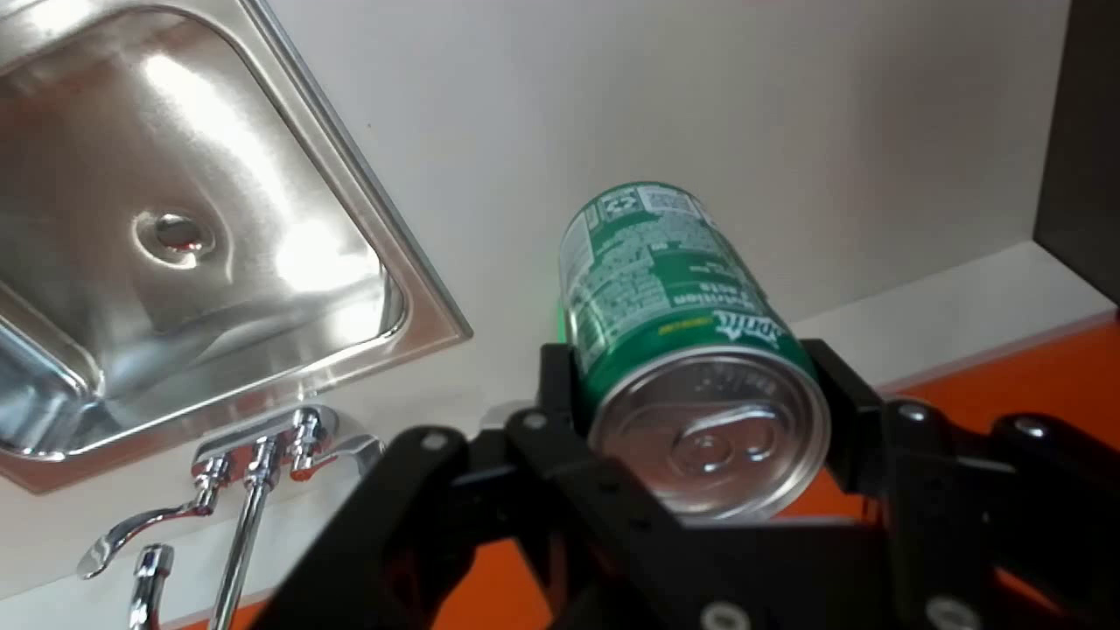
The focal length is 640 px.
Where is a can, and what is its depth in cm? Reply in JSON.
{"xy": [705, 405], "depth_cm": 14.0}
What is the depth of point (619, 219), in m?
0.18
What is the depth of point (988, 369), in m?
0.56
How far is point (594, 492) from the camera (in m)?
0.09
